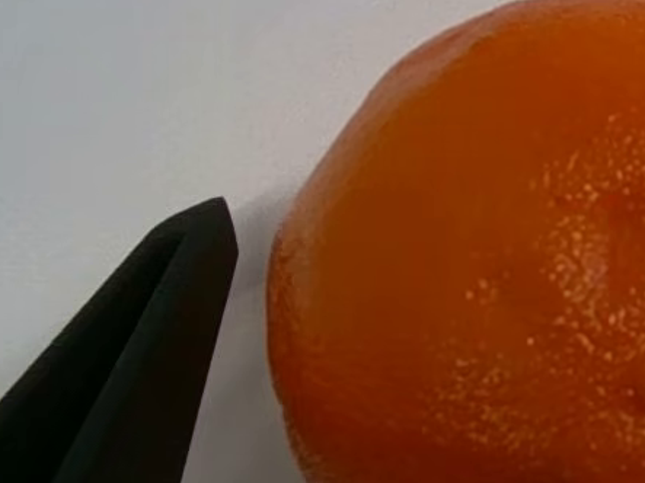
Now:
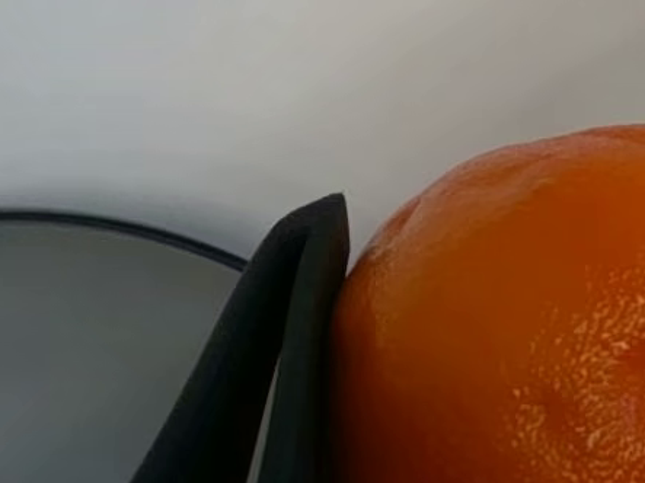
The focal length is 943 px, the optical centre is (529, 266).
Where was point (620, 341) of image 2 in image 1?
moved
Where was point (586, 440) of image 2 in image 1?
moved
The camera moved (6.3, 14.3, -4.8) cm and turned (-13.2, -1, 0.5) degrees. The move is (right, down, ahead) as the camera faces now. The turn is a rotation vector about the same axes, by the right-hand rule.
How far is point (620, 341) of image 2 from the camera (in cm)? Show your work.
Same point in image 1: it moved, so can't triangulate
Estimated depth ≈ 8.9 cm
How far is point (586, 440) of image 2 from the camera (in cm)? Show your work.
Same point in image 1: it moved, so can't triangulate
Estimated depth ≈ 8.7 cm
